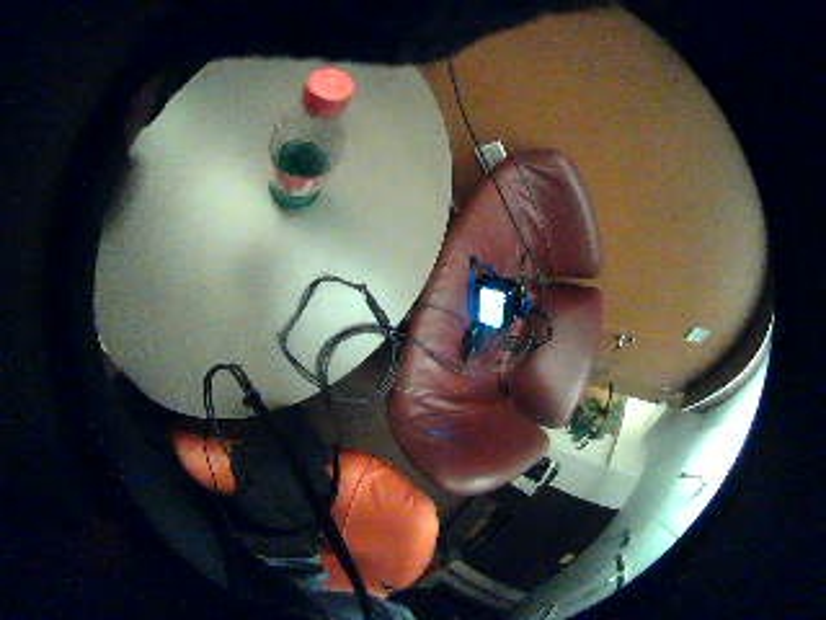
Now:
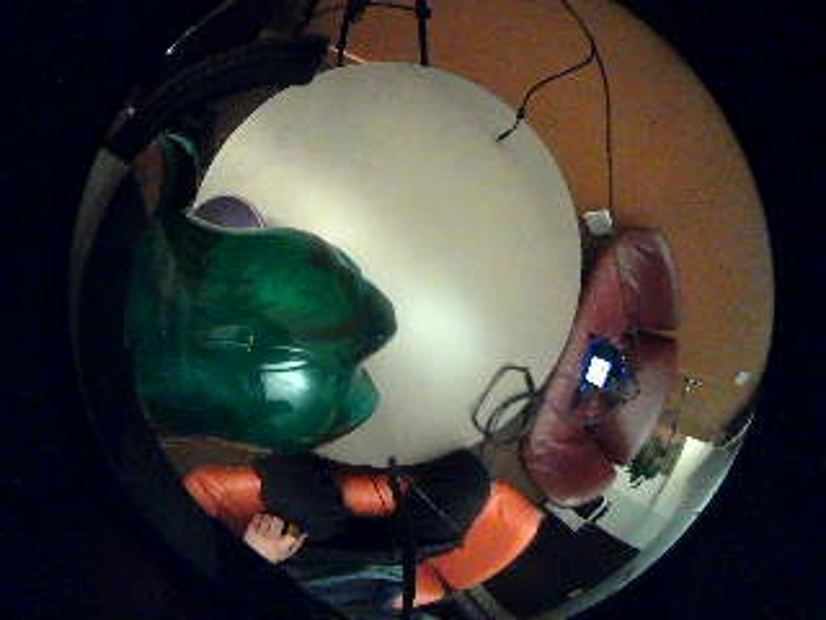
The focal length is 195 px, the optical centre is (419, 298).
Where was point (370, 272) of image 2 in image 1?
[172, 163]
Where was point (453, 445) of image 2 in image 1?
[273, 395]
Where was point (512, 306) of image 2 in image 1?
[327, 194]
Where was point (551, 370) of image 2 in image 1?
[415, 299]
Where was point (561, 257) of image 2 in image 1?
[415, 156]
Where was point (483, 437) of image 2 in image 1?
[315, 386]
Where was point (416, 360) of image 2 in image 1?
[194, 254]
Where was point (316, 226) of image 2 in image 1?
out of view
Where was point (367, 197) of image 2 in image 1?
out of view
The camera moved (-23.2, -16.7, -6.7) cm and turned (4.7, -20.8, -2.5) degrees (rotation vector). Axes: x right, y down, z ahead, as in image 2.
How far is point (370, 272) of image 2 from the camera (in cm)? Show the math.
Match in image 1: (172, 163)
Lens distortion: too large to triangulate
Depth by eye: about 30.0 cm
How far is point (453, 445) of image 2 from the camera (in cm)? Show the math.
Match in image 1: (273, 395)
Lens distortion: too large to triangulate
Depth by eye: about 38.9 cm
